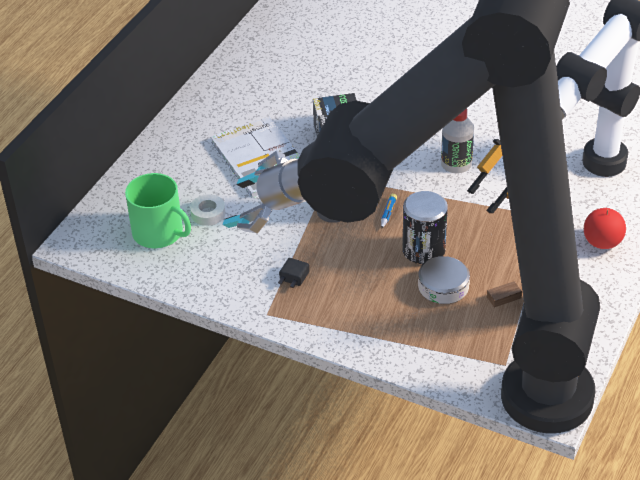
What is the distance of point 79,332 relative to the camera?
2686 mm

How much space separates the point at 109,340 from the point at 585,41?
1.13 m

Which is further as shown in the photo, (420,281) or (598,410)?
(598,410)

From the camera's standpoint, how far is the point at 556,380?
2063 millimetres

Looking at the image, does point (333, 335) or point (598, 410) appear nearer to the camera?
point (333, 335)

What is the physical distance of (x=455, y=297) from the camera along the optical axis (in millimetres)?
2324

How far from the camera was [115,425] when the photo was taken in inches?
116.24

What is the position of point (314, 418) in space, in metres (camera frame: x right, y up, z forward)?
(-0.013, -0.406, 3.203)

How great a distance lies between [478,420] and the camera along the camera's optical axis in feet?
7.14

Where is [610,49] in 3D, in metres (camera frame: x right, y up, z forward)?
(0.477, 0.313, 2.312)

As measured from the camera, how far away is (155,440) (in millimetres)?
3165

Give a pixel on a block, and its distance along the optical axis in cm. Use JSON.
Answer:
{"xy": [504, 294], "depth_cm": 232.4}

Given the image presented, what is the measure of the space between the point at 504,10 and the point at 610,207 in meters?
0.91

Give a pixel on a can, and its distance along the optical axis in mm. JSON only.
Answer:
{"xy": [424, 226], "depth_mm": 2334}

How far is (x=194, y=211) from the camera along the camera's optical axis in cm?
248.6

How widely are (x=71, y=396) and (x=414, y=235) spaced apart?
80.5cm

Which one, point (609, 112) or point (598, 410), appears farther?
point (598, 410)

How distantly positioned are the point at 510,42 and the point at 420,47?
117.4 cm

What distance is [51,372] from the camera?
2653mm
